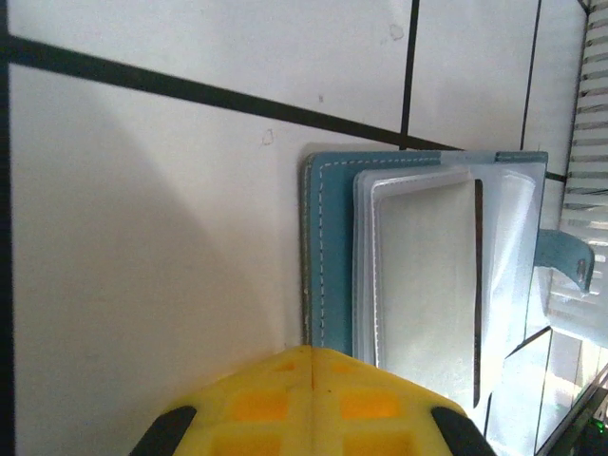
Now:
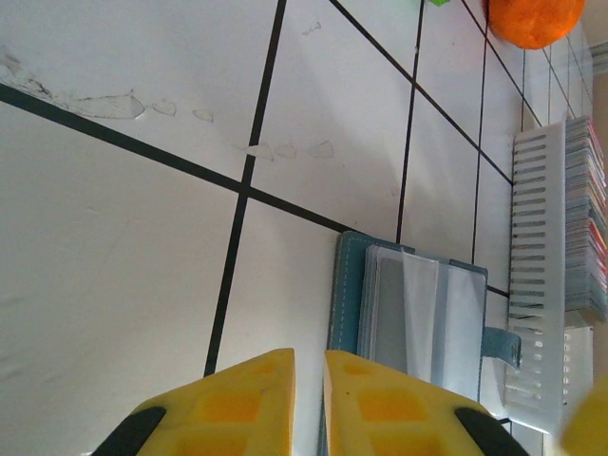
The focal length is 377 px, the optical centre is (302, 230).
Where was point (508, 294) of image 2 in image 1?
[565, 178]
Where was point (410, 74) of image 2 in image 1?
out of view
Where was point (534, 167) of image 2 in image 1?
out of view
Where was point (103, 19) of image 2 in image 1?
out of view
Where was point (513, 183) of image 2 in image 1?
[590, 10]
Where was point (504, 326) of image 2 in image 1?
[555, 220]
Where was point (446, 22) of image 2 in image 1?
out of view
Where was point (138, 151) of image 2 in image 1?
out of view
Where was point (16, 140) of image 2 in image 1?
out of view
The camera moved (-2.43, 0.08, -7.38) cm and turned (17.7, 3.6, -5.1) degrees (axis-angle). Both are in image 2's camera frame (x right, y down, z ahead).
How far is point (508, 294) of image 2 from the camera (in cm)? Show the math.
Same point in image 1: (565, 178)
Lens distortion: small
With the camera's turn undone = (565, 178) rotated by (-17.7, -3.6, 5.1) degrees = (533, 317)
Disparity in x = 533 - 508 = 25 px
Pixels from centre = 533 - 302 = 231 px
Depth = (focal length · move right - pixels from centre · move ahead) / disparity = (377 · (-2.43) - 231 · (-7.38)) / 25 = (-916.11 - (-1704.78)) / 25 = 788.67 / 25 = 31.5 cm
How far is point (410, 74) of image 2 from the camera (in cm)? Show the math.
Same point in image 1: out of view, so can't triangulate
Estimated depth ≈ 21.6 cm
